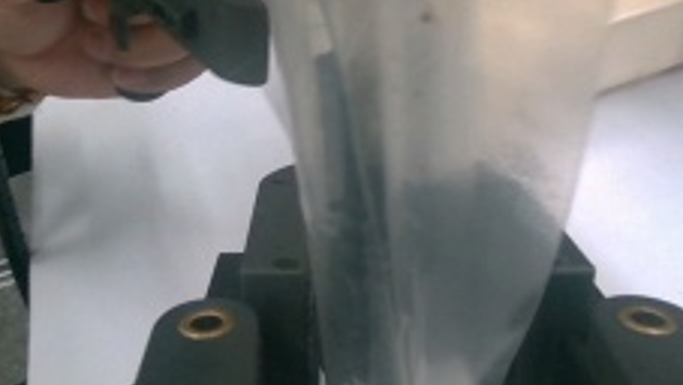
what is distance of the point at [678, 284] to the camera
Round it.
0.26 m

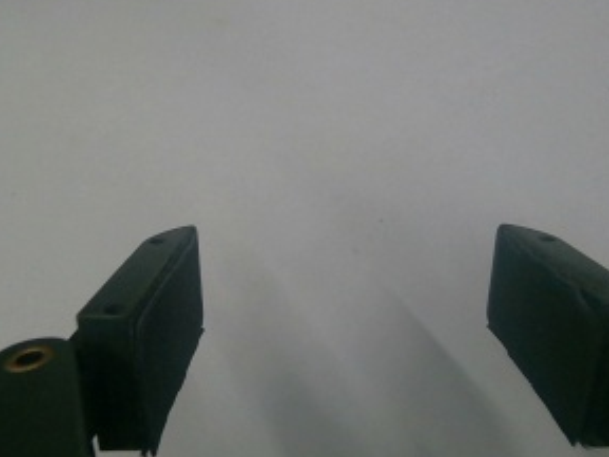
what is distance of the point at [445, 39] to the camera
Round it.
0.19 m

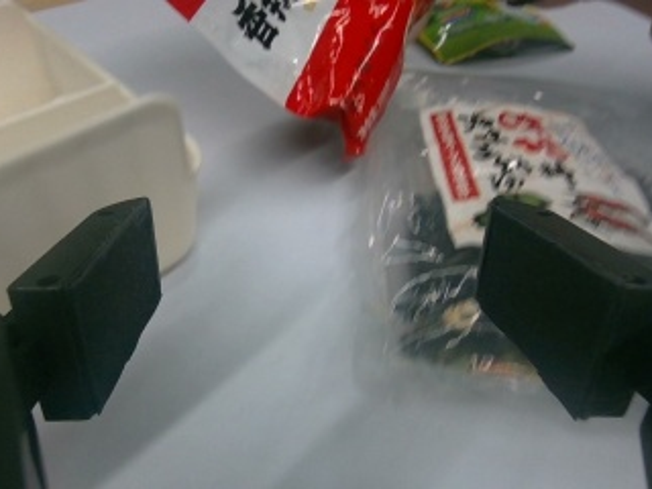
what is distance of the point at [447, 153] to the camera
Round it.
0.25 m

